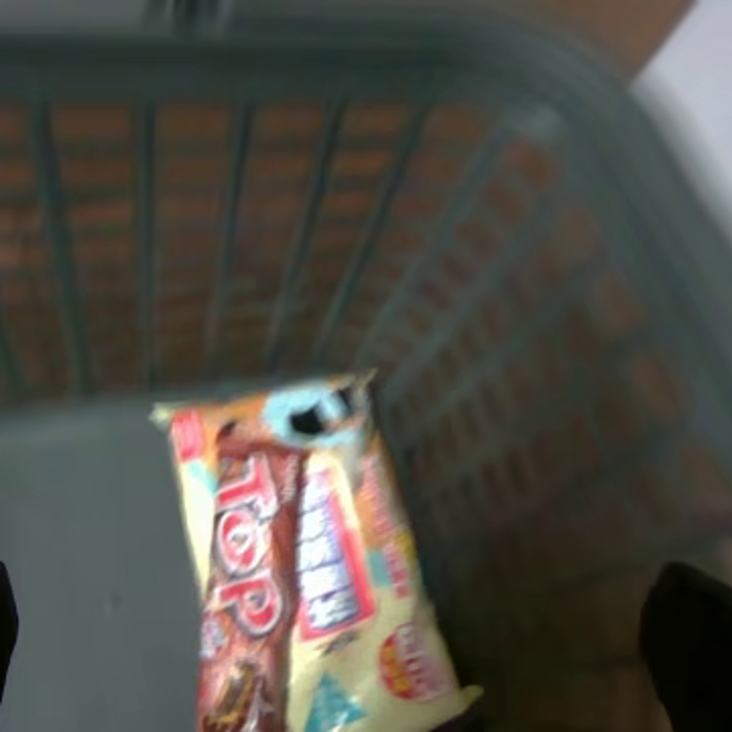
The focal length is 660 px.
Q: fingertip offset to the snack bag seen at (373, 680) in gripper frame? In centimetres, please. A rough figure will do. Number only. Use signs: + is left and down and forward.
[-2, 21, 15]
